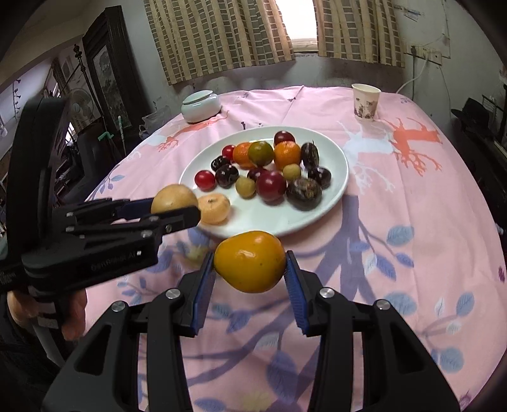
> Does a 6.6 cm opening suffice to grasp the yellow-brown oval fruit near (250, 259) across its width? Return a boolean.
true
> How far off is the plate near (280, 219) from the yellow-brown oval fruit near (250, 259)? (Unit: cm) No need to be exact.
14 cm
